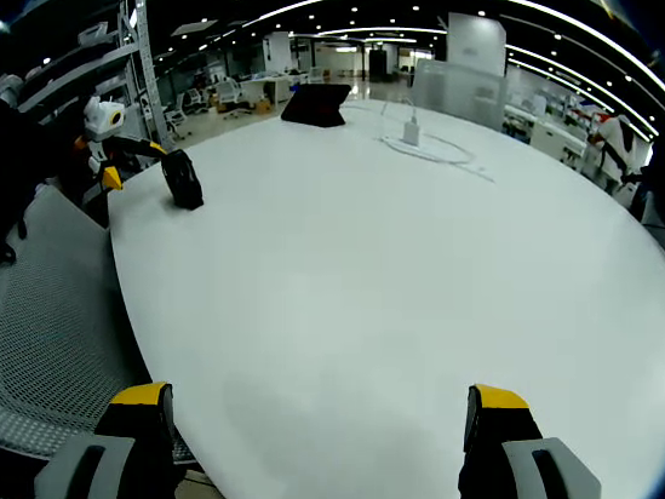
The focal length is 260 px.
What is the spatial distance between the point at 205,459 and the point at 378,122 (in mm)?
750

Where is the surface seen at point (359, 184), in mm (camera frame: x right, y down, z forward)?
(40, -97, 374)

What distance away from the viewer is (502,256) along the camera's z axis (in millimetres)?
258

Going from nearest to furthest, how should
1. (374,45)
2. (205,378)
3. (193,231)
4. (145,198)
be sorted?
(205,378), (193,231), (145,198), (374,45)

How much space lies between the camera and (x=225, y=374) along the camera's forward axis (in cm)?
16.7

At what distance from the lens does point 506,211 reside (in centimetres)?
32.6

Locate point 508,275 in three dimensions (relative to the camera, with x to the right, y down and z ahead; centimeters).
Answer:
(19.5, 2.6, 23.6)

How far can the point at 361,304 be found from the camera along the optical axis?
217 millimetres

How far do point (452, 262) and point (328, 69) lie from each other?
5.994m

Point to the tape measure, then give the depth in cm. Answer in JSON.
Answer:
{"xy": [182, 178], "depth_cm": 34.8}

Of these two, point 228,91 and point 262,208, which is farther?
point 228,91

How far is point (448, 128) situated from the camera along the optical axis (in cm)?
63.6

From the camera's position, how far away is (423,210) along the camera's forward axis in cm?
32.2

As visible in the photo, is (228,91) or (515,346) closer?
(515,346)

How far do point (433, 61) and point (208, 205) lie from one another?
122.7 cm

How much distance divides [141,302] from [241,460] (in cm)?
19.6

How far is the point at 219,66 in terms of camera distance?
4.281 metres

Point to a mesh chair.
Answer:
[40,354]

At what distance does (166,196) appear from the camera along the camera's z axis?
389 mm
